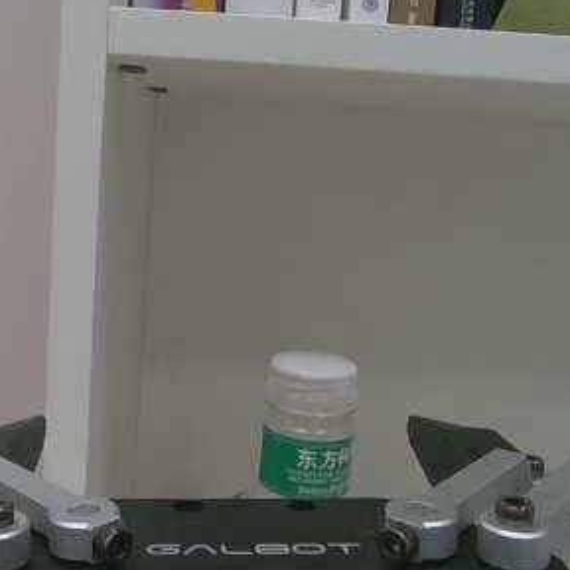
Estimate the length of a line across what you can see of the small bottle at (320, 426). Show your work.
Real size ~ 3.9 cm
Opposite edges: (265, 422), (354, 429)
Size in the image = sqrt((354 - 265)**2 + (429 - 422)**2) = 89 px
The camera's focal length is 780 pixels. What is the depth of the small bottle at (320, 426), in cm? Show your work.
Distance = focal length * real size / size in the image = 780 * 3.9 / 89 = 34.2 cm
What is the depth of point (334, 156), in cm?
53.3
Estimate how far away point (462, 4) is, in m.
0.34
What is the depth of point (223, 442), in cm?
56.4
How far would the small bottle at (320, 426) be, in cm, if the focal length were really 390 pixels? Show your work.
Distance = focal length * real size / size in the image = 390 * 3.9 / 89 = 17.1 cm
